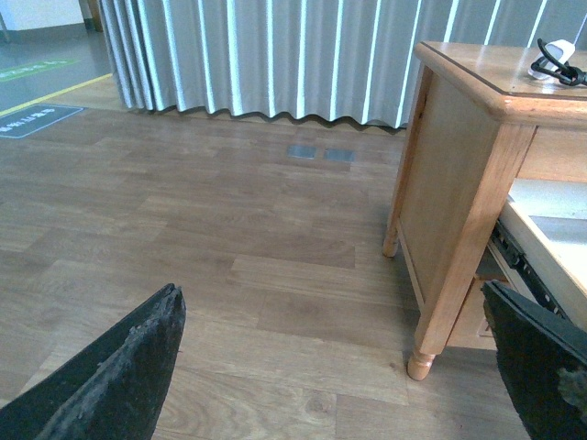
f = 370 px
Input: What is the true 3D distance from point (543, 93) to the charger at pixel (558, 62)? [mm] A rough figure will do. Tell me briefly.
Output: The 3D distance between point (543, 93) and the charger at pixel (558, 62) comes to 53mm.
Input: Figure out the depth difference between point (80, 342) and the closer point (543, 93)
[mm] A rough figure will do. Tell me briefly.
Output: In this image, point (80, 342) is behind point (543, 93) by roughly 357mm.
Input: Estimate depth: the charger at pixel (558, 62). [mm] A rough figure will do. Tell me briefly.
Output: In camera coordinates, the charger at pixel (558, 62) has a depth of 389mm.
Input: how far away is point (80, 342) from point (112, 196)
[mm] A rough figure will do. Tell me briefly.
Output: From point (112, 196) to point (80, 342) it is 635mm.
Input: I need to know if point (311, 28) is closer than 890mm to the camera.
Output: No
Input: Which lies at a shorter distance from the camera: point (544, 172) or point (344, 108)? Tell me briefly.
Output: In the depth comparison of point (544, 172) and point (344, 108), the closer one is point (544, 172).
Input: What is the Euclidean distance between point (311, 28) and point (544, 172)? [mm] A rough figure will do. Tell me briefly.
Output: distance from point (311, 28) to point (544, 172) is roughly 1564mm
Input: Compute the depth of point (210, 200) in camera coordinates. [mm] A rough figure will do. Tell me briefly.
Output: Seen from the camera, point (210, 200) lies at a depth of 1238mm.
